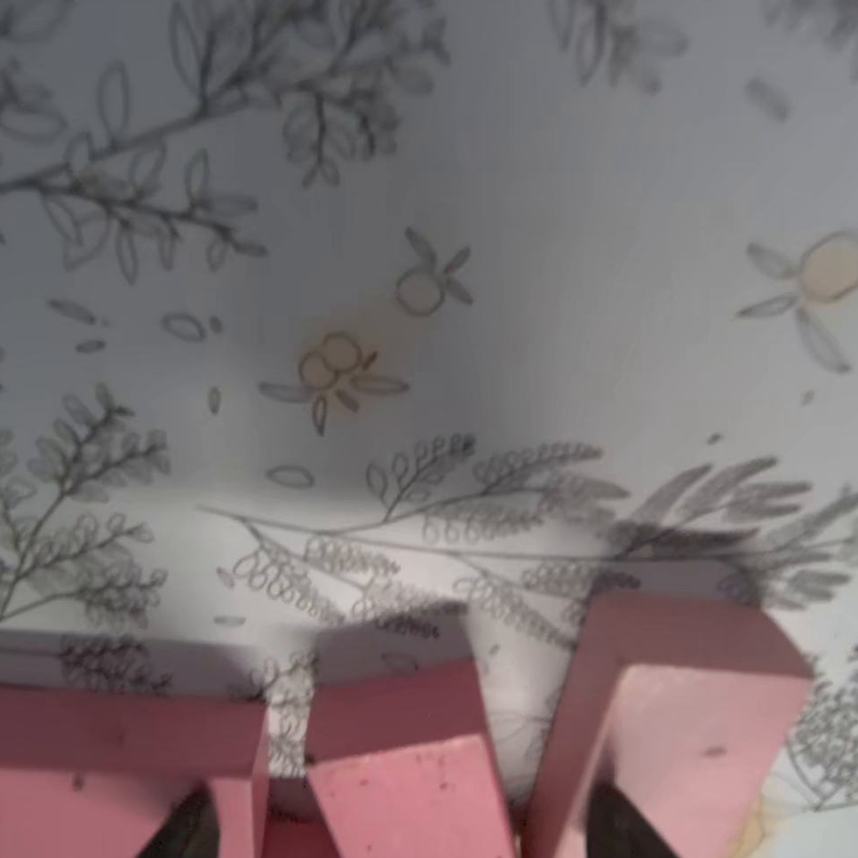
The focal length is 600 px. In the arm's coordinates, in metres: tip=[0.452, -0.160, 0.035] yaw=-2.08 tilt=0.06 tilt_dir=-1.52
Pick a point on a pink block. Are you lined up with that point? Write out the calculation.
Pink block: pixel (401, 747)
Where the gripper would land: (395, 812)
Error right in the picture: about 0.001 m
Error up in the picture: about 0.013 m
Picture right, in the arm's axes = (cos(yaw), sin(yaw)) = (cos(-2.08), sin(-2.08)) = (-0.487, -0.873)
Picture up, in the arm's axes = (-sin(yaw), cos(yaw)) = (0.873, -0.487)
Move = error right * picture right + error up * picture up = 0.001 * (-0.487, -0.873) + 0.013 * (0.873, -0.487) = (0.011, -0.007) m
Goal = tip + move = (0.452, -0.160) + (0.011, -0.007) = (0.463, -0.167) m
Length of the move = sqrt(0.011^2 + (-0.007)^2) = 0.013 m
Lined up (within 0.02 m)? 0.013 < 0.02, so yes
